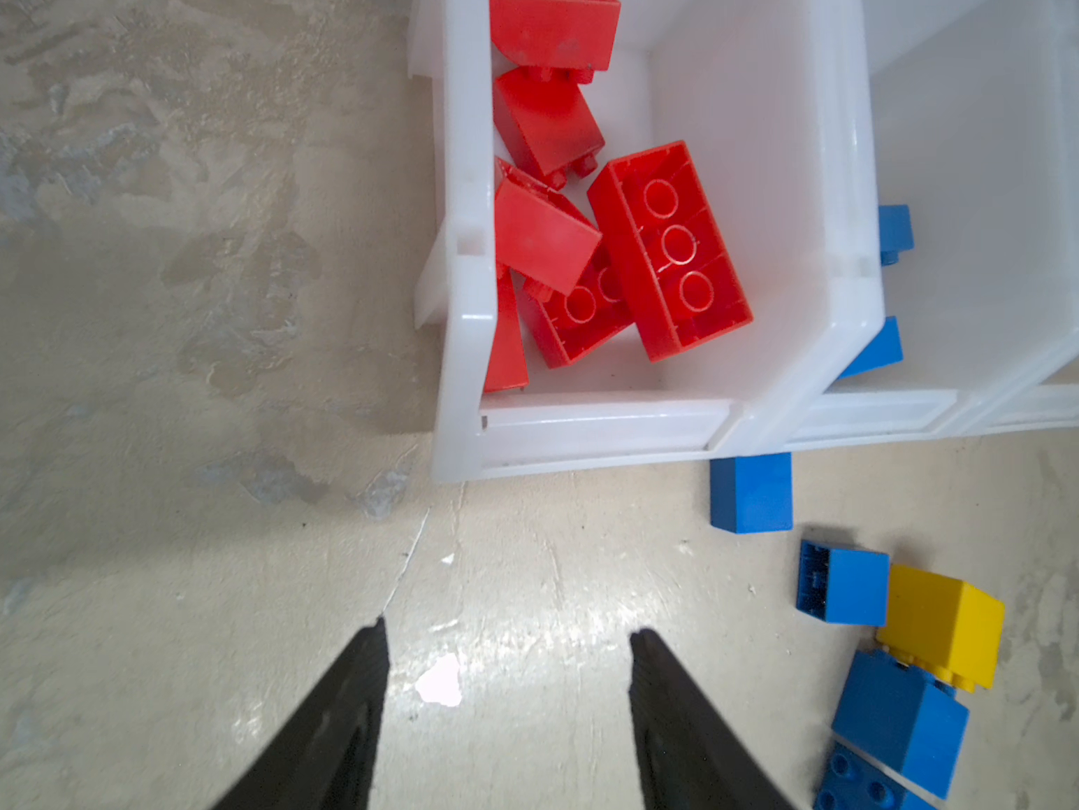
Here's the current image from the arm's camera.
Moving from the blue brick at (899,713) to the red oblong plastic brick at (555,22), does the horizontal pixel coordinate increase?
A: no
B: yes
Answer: A
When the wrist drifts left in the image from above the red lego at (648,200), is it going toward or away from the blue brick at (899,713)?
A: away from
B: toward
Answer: A
